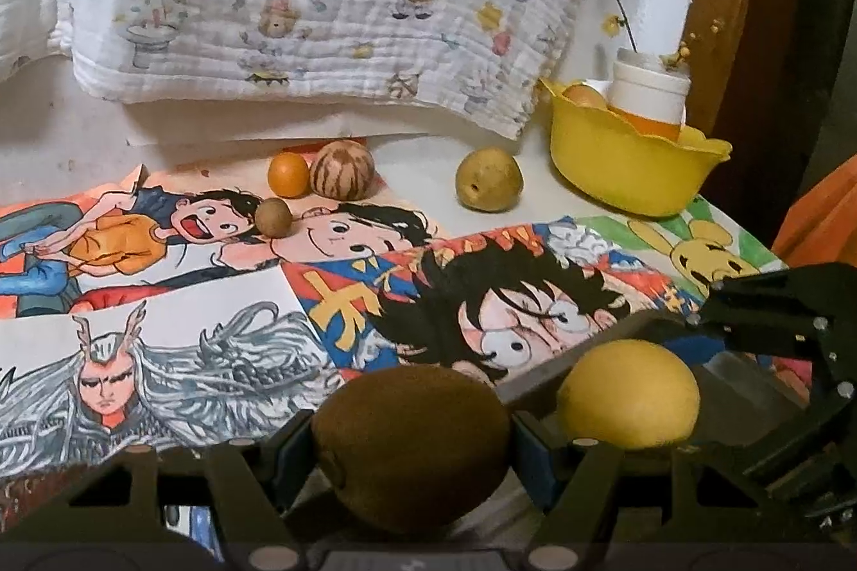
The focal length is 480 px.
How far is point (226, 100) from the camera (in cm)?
31.2
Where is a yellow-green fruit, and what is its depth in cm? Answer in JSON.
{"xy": [631, 397], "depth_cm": 16.0}
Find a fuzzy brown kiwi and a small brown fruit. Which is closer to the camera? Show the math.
Fuzzy brown kiwi: pixel (410, 443), depth ≈ 12.8 cm
Small brown fruit: pixel (271, 214), depth ≈ 30.1 cm
Compare the depths: 12.8 < 30.1
Answer: fuzzy brown kiwi
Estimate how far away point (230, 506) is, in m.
0.07
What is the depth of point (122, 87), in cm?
22.6
